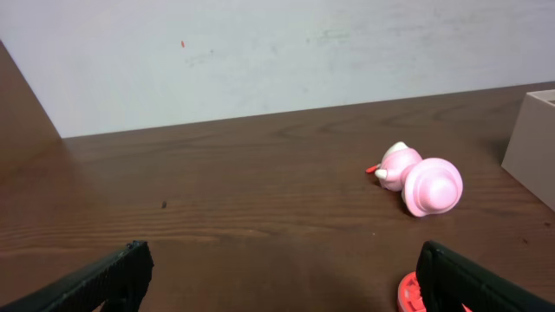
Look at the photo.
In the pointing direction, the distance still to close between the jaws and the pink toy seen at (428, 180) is 18.2 centimetres.
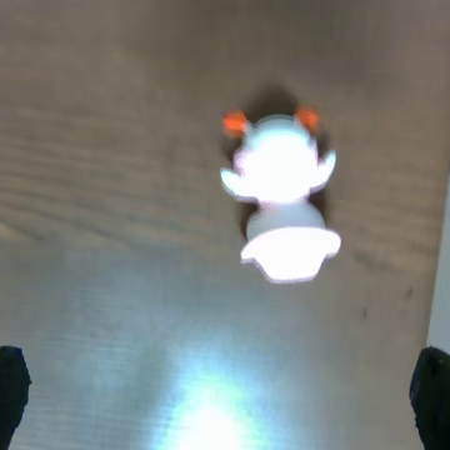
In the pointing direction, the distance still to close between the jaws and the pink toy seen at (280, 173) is 18.1 centimetres.
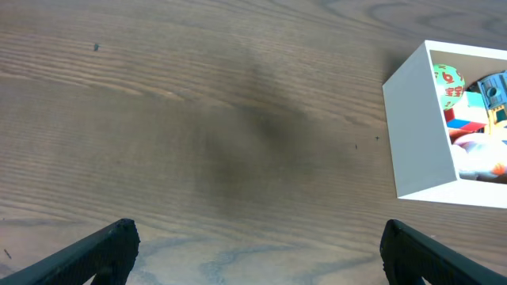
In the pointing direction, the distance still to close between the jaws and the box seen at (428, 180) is 17.4 centimetres.
